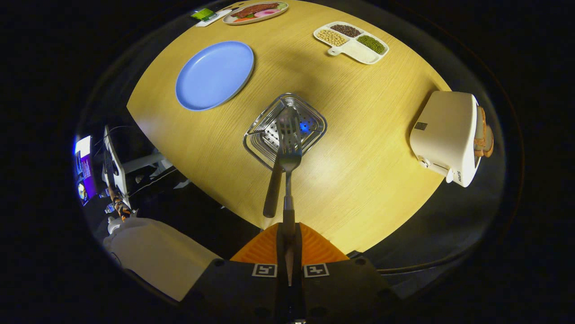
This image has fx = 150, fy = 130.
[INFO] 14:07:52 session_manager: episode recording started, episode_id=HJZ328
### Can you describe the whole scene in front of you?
I'm looking down through a wide, fisheye-like view at a light wooden table with a blue plate, a metal container with holes in it, a white divided tray of small foods and a white appliance that looks like a toaster. A utensil with a slotted metal head and a dark handle is over the metal container. The area around the table is dark, with a chair and a lit screen off to the left.

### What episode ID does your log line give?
The episode ID in the log is HJZ328.

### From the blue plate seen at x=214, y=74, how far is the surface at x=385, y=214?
564 millimeters

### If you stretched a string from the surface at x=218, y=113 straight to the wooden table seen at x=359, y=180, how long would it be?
335 millimeters

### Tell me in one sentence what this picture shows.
It shows a wooden table seen from a gripper's camera, with a slotted utensil over a metal container, and a blue plate, a divided food tray and a white appliance around it.

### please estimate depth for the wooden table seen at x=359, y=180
286 millimeters

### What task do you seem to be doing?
I seem to be handling a slotted utensil over a metal container on the table.

